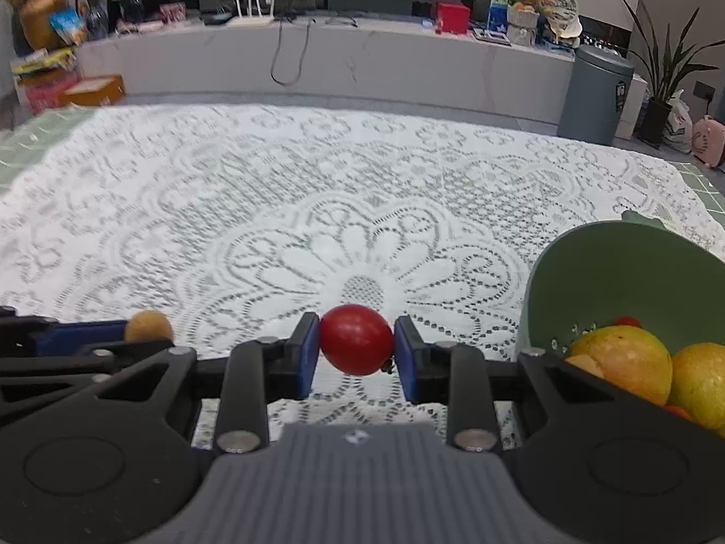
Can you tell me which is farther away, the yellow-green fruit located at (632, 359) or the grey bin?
Farther: the grey bin

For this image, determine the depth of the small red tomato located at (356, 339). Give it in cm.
About 13.3 centimeters from the camera.

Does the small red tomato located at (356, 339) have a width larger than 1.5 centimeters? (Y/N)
Y

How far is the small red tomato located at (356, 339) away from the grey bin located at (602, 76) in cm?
That's roughly 155.2 centimeters.

